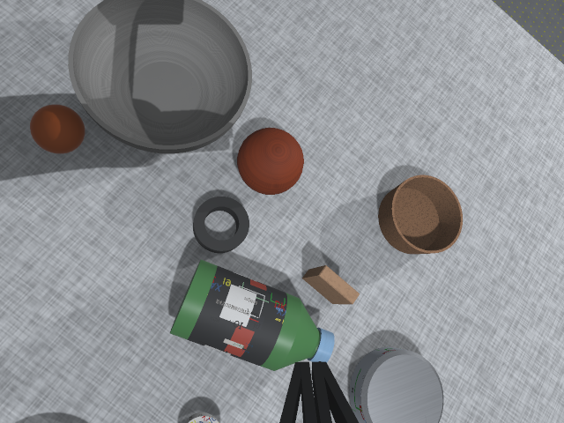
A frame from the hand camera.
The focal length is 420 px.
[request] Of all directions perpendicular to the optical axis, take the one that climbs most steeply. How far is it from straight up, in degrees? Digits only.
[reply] 71
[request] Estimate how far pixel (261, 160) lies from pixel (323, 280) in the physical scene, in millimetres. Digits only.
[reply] 120
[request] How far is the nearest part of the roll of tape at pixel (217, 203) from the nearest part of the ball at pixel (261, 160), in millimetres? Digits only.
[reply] 18
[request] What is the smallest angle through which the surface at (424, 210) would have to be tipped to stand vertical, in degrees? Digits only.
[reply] 90
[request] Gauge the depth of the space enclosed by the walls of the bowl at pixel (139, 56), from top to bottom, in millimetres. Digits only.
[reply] 48
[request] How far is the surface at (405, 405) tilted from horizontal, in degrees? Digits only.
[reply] 0
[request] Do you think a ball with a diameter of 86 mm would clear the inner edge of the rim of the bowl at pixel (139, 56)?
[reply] yes
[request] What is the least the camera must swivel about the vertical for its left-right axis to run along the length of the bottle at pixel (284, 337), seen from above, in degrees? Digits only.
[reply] 20
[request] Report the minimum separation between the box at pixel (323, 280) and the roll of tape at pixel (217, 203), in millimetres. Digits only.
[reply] 70
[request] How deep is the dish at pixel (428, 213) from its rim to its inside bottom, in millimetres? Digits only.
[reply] 33
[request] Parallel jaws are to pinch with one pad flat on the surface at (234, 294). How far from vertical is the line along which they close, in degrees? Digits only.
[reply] 24
